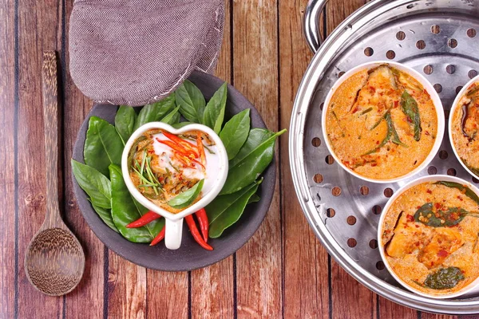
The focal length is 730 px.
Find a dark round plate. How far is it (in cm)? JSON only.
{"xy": [188, 242], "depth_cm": 65.8}
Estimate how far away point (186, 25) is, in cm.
62.0
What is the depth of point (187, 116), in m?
0.657
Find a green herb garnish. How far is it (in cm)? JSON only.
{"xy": [412, 112], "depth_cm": 63.2}
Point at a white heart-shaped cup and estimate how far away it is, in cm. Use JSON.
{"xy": [206, 197], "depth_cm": 60.5}
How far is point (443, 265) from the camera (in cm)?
62.9
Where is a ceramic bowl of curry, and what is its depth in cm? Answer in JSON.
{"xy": [382, 122], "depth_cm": 62.7}
